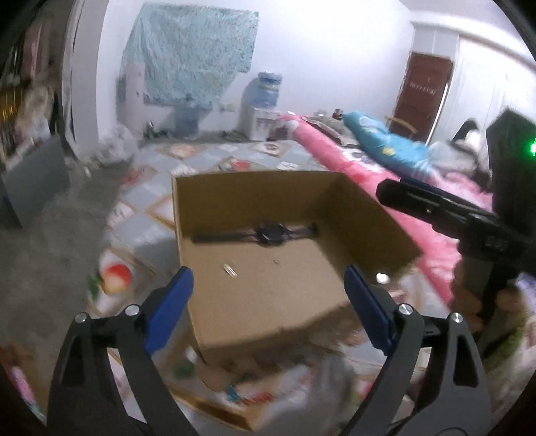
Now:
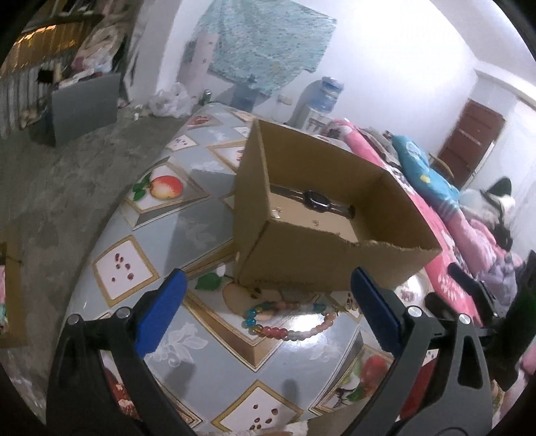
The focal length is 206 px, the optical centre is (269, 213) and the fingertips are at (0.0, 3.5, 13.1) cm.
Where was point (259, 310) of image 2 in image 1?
[238, 383]
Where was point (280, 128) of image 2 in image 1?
[196, 178]
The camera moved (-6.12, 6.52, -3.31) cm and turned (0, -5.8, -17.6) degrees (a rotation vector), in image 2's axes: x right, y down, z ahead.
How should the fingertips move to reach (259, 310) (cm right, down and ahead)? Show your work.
Same point in image 1: (238, 383)
Lens distortion: too large to triangulate
Estimated depth ≈ 20.4 cm
Right of the camera ≈ -1.0 cm
Down from the camera ≈ 10.4 cm
From the fingertips = (right, down, depth) − fingertips = (-1.0, 10.4, 20.4) − (0.0, 3.5, 13.1) = (-1.0, 6.9, 7.3) cm
Is that point where the fingertips would close? no
